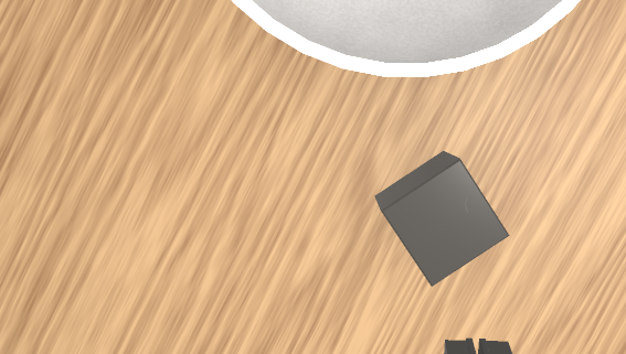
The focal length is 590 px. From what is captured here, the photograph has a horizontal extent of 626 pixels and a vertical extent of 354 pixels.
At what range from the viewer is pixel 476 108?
15.1 centimetres

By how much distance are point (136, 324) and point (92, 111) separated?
0.056m

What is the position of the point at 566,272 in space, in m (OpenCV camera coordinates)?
(0.069, 0.026, 0.156)

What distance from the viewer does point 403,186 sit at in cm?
14.2

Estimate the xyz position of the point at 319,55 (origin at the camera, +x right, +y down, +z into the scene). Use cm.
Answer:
(0.2, -2.6, 12.8)

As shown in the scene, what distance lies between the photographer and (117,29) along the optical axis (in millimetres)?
152

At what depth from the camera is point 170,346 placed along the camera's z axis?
16.3 cm

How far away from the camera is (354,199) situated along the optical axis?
0.511 ft

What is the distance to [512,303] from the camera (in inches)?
6.21

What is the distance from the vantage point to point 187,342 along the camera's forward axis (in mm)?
162

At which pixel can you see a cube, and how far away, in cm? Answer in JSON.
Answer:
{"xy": [441, 216], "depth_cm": 13.4}

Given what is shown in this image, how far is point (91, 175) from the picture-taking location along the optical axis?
6.20 inches
